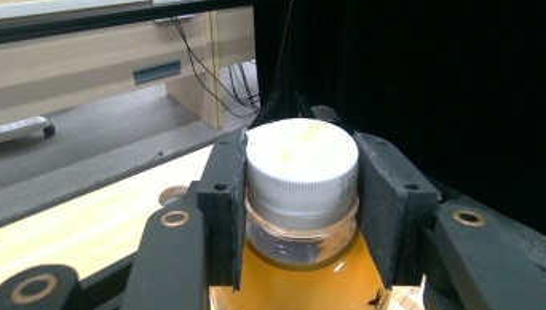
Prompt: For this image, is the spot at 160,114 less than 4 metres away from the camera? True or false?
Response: true

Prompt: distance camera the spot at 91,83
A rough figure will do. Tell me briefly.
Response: About 1.3 metres.

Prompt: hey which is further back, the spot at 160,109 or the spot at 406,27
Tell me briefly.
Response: The spot at 160,109, by depth.

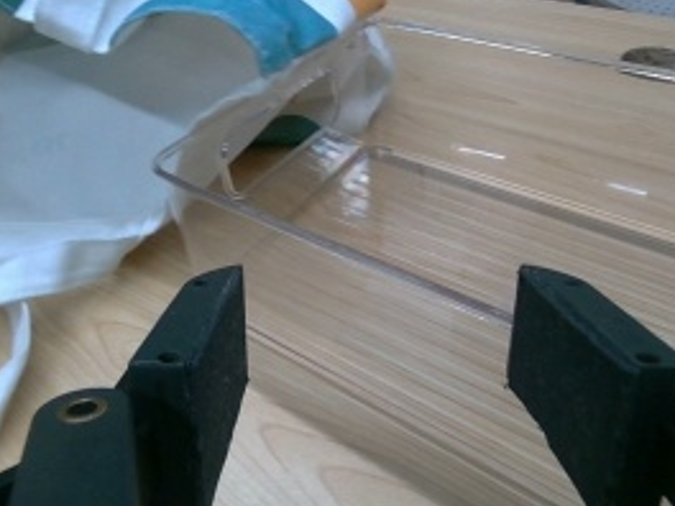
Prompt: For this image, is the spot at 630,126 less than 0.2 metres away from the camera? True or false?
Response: false

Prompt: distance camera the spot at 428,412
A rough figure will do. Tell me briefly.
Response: About 0.2 metres.

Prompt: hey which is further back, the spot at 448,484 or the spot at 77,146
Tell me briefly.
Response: The spot at 77,146, by depth.

